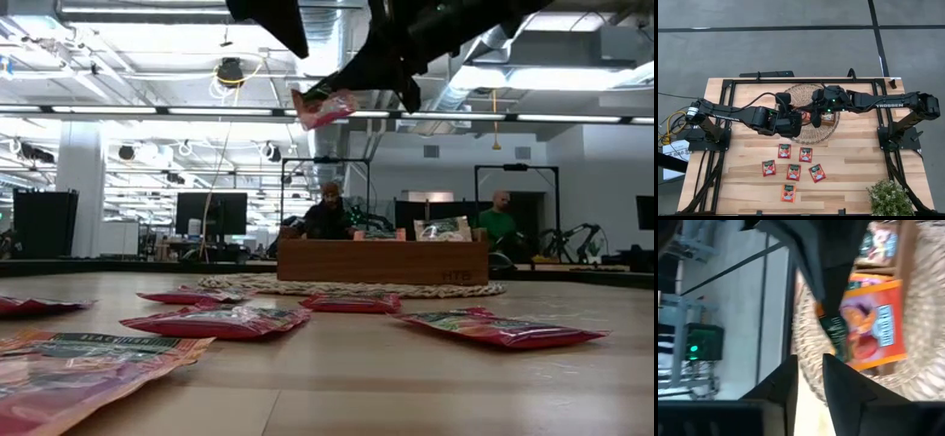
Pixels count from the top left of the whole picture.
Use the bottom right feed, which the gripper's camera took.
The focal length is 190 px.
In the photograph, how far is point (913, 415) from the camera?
0.120 ft

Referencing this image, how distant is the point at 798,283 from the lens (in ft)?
1.647

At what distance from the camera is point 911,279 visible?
31.6cm

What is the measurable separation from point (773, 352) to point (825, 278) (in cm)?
178.3

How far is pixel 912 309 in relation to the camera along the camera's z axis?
31.1 cm

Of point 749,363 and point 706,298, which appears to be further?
point 706,298

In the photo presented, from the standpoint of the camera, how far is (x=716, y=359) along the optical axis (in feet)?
8.283

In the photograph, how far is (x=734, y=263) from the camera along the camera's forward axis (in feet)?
8.501

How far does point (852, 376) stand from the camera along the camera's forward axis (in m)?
0.078

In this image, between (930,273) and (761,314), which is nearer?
(930,273)

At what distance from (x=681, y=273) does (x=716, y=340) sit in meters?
2.405

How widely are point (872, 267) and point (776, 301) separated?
1641 mm

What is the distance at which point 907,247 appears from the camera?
29.5 centimetres

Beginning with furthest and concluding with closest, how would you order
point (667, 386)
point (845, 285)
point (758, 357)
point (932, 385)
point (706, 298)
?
point (706, 298) > point (667, 386) > point (758, 357) > point (932, 385) > point (845, 285)

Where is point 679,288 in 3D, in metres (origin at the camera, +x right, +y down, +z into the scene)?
(-2.510, -0.816, 3.853)

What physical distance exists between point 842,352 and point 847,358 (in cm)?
1.2

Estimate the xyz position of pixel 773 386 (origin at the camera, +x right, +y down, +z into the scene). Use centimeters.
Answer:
(-1.0, 2.1, 6.8)
